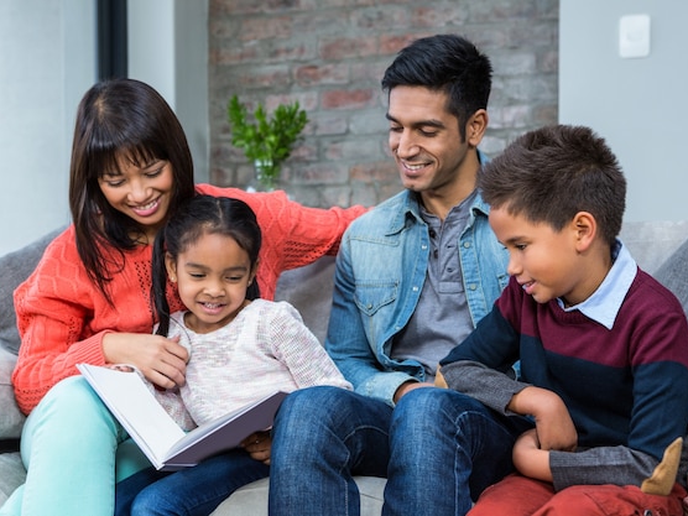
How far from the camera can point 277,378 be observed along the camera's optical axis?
1628mm

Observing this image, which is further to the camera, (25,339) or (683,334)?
(25,339)

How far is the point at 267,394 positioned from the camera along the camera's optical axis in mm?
1457

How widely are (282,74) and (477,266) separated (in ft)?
6.71

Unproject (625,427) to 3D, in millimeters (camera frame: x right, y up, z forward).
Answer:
(405, -244, 1373)

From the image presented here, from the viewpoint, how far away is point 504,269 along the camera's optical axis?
5.79 ft

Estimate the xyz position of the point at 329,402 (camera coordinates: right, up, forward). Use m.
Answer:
(-0.02, -0.21, 1.38)

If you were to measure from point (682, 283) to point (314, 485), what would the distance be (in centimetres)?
77

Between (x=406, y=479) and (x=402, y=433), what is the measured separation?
7 cm

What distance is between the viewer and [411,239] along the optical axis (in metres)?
1.84

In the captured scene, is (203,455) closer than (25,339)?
Yes

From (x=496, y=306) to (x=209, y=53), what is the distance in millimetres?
2473

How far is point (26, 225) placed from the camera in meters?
3.03

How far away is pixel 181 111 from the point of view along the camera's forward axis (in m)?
3.51

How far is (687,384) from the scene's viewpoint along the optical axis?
4.17 ft

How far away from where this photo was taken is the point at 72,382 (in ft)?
5.02

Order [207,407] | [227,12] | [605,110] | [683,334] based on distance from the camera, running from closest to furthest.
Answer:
[683,334] → [207,407] → [605,110] → [227,12]

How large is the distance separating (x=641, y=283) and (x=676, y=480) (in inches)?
11.0

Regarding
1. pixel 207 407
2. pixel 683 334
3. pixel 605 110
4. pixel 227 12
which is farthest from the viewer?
pixel 227 12

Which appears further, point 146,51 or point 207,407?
point 146,51

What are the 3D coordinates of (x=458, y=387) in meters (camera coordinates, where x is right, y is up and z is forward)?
(0.17, -0.20, 1.46)

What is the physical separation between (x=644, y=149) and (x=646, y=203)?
0.56 feet

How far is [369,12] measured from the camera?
3504 millimetres
